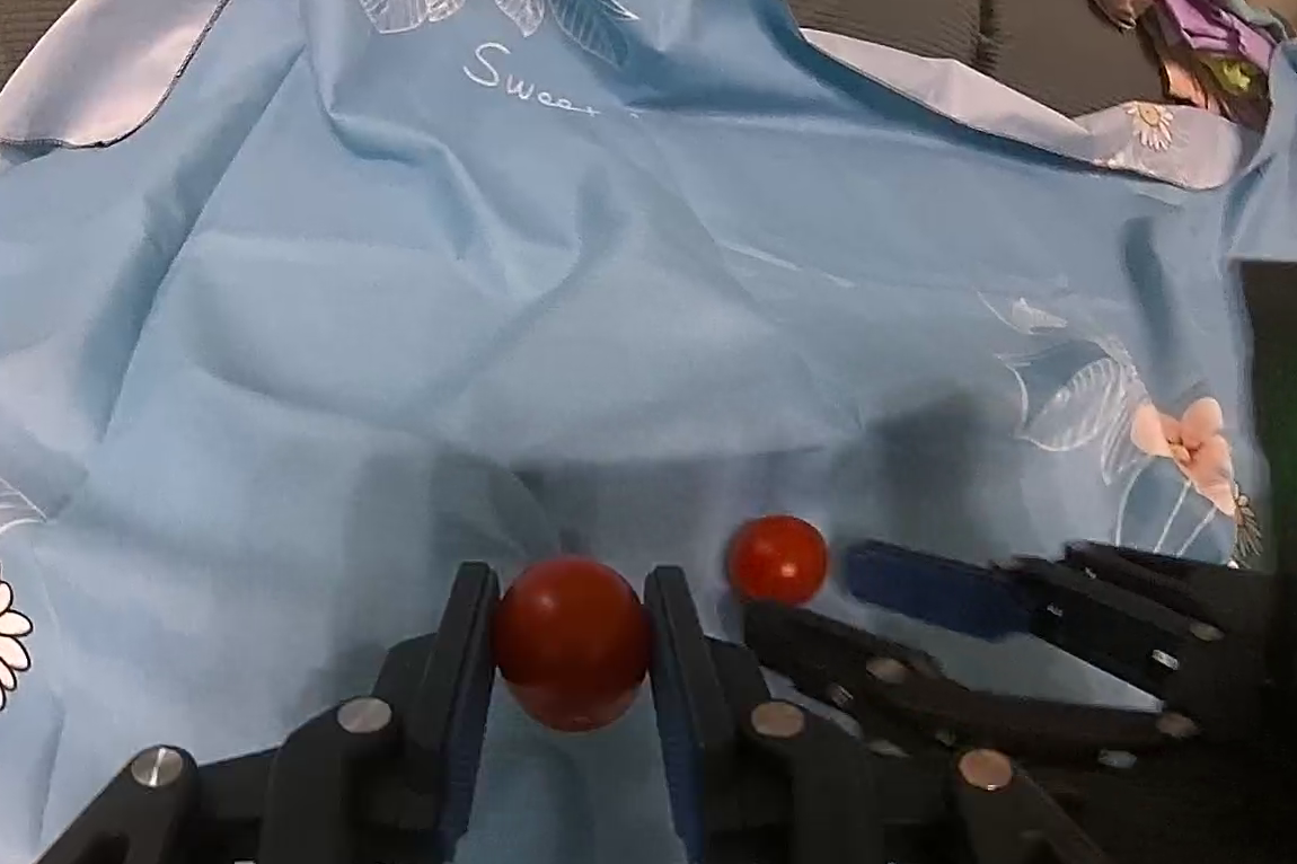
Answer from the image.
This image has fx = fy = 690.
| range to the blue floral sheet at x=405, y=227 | 268 mm |
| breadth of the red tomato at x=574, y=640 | 25 mm |
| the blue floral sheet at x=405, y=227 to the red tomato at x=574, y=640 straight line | 211 mm |
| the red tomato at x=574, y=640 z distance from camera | 102 mm |
